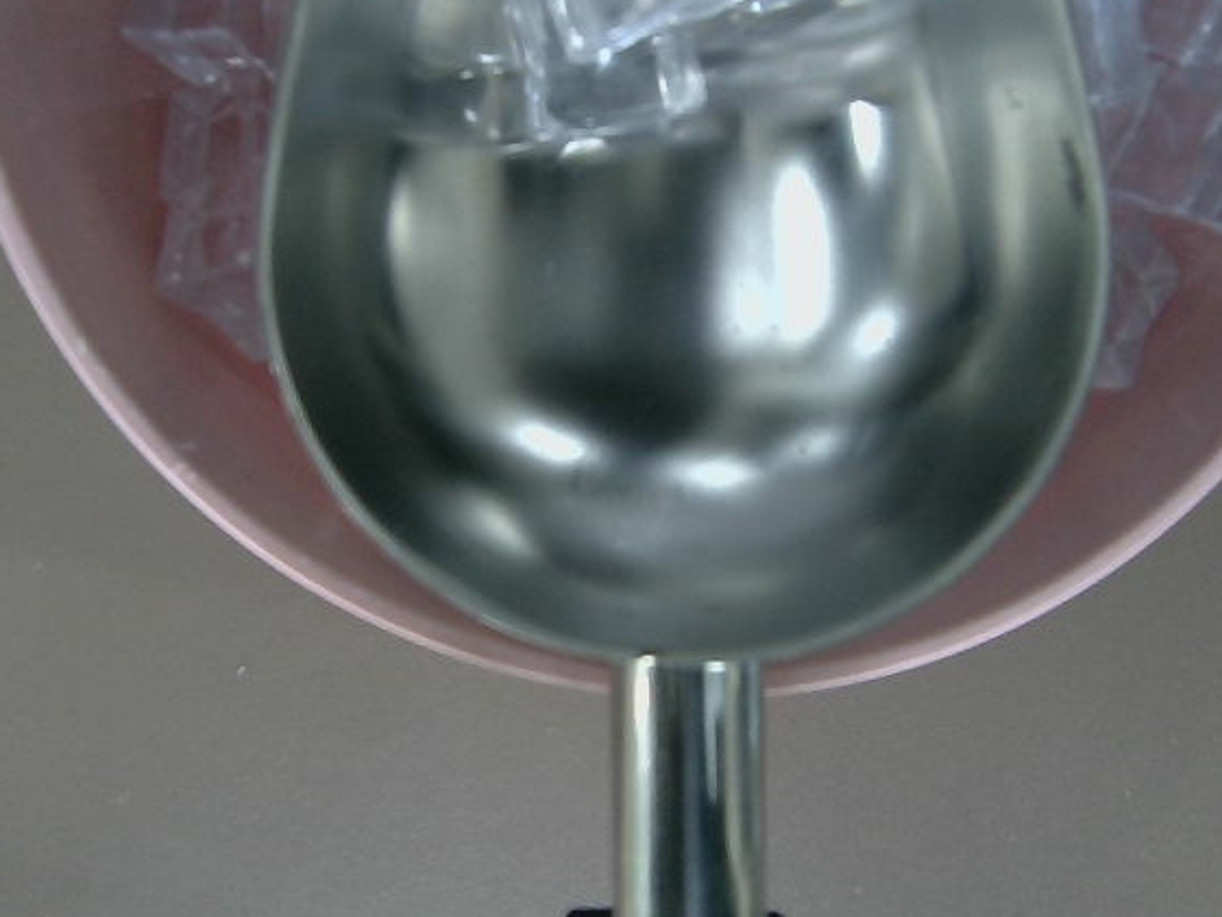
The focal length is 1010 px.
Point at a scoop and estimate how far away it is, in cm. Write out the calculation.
Position in the image: (689, 399)
Endpoints: (297, 422), (1072, 422)
Size in the image = 1072 - 297 = 775 px
Physical size: about 8.7 cm
Depth = focal length * physical size / size in the image = 1010 * 8.7 / 775 = 11.3 cm
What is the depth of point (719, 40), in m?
0.131
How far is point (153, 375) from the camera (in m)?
0.136
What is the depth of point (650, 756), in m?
0.103
